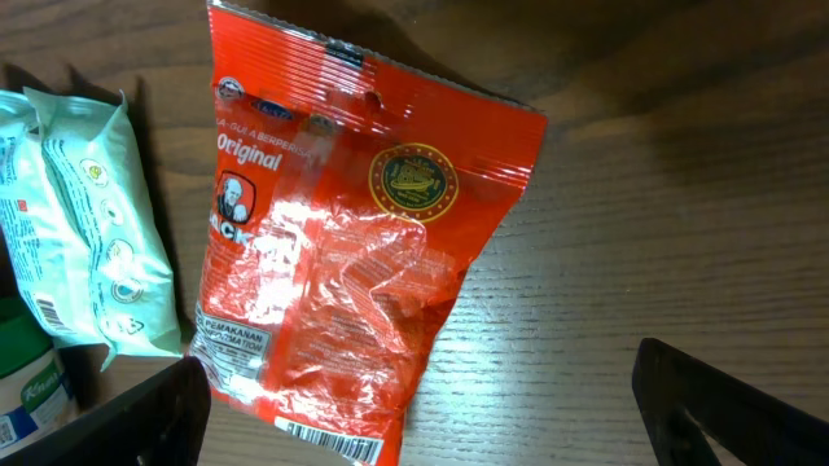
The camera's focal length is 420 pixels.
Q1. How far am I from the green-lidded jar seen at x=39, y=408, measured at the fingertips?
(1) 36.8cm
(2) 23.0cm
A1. 2

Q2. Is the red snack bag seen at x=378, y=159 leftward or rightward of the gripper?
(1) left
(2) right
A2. 1

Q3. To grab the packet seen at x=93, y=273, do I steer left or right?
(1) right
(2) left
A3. 2

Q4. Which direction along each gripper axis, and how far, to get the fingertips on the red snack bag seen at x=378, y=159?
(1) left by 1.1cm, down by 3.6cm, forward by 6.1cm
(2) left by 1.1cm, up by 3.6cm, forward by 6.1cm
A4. 2

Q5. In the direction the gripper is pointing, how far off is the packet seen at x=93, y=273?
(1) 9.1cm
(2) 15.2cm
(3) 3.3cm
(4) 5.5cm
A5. 1

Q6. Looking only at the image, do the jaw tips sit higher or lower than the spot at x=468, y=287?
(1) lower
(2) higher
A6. 1

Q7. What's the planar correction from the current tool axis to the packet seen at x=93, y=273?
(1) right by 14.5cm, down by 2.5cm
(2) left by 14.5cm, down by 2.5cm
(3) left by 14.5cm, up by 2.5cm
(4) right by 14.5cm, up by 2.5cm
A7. 2

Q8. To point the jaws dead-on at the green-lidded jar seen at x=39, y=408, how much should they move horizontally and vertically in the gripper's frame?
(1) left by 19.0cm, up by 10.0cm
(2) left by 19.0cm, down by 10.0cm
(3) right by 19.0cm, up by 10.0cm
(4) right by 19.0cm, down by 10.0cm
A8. 2

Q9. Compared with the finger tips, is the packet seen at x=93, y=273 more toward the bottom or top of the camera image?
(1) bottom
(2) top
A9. 2

